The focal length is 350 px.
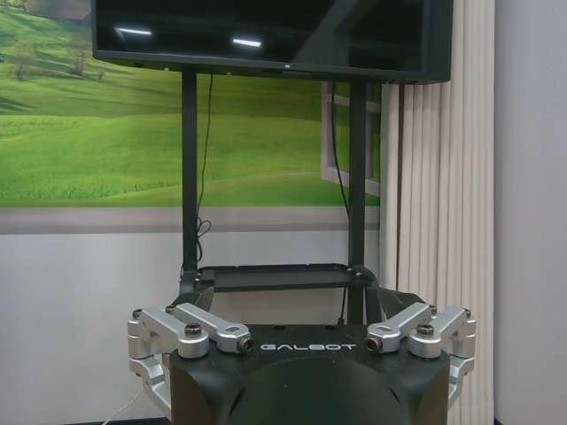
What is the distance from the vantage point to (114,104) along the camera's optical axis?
1078mm

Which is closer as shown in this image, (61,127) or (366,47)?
(366,47)

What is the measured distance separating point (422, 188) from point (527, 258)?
368 mm

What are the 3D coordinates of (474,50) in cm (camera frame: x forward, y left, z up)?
(106.3, -60.9, 51.4)

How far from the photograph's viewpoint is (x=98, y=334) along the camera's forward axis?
1.114 meters

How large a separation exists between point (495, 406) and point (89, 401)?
1.346 metres

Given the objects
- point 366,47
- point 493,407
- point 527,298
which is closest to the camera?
point 366,47

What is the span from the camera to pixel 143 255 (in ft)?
3.667

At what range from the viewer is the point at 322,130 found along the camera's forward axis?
1.164 m

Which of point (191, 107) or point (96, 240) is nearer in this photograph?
point (191, 107)

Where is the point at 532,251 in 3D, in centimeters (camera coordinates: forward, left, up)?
(100.7, -74.6, -10.7)

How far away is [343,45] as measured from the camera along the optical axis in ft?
3.018

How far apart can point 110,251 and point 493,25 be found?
4.583 feet

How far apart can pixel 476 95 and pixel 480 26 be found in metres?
0.212

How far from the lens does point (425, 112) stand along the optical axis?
1.060 meters

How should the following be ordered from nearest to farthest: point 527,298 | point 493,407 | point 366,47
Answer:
1. point 366,47
2. point 527,298
3. point 493,407

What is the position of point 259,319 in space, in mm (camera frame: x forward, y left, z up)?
(1174, 65, -352)

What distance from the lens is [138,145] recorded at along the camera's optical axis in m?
1.095

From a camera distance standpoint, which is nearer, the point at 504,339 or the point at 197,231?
the point at 197,231

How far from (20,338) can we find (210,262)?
2.081ft

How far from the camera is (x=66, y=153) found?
1069 millimetres

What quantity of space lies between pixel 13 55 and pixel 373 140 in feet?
3.773

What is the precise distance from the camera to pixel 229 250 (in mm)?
1153
